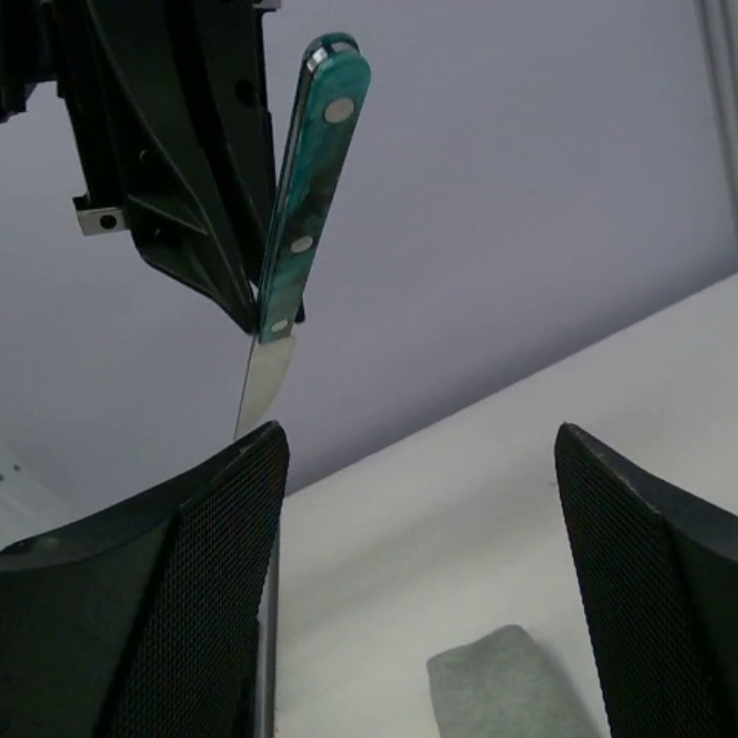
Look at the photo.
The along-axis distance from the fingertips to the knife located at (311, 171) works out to 47 mm.
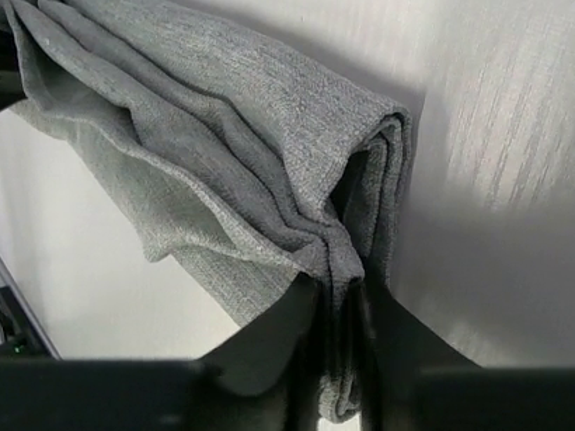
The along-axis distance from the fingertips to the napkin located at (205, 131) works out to 45 mm.
